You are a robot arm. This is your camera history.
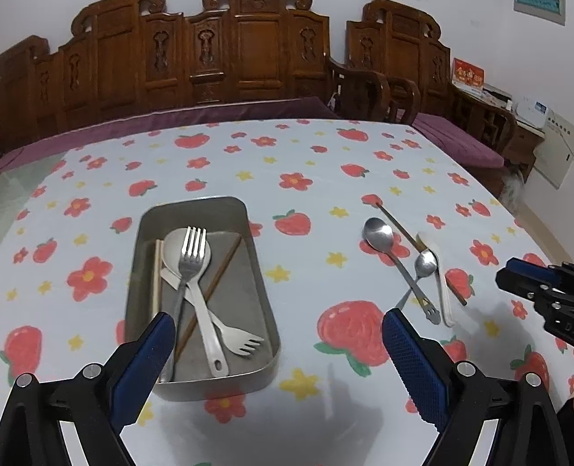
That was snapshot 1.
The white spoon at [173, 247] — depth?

About 28.5 cm

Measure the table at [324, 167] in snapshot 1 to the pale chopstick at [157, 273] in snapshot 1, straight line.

About 34.6 cm

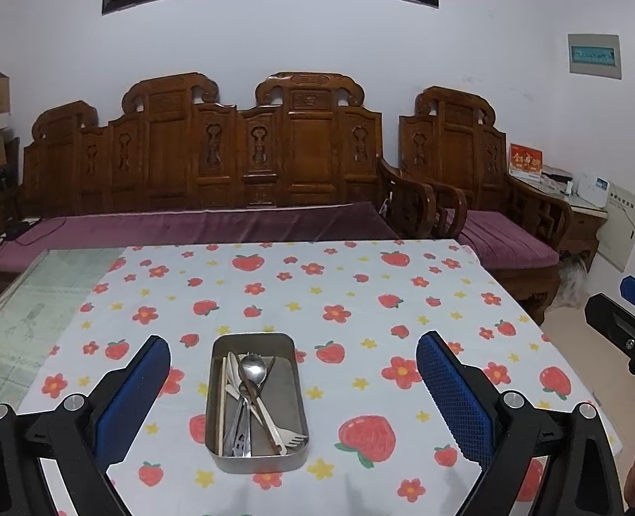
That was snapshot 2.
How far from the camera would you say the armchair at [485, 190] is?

About 152.9 cm

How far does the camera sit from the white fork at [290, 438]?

About 35.1 cm

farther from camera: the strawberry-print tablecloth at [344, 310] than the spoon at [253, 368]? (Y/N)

Y

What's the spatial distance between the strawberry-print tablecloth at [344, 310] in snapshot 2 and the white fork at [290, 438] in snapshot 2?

About 30.0 cm

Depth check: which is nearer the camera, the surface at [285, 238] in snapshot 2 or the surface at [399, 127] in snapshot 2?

The surface at [285, 238] in snapshot 2

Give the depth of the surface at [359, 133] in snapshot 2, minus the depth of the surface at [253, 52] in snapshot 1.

32.5 cm

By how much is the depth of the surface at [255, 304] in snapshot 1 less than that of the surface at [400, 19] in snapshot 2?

92.1 cm

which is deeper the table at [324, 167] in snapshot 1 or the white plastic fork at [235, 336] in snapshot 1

The table

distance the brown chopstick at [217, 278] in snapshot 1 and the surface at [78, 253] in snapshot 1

About 21.6 cm

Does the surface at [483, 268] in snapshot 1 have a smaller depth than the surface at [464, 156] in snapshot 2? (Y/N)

Y

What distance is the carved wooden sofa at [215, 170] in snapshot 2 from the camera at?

About 136.4 cm

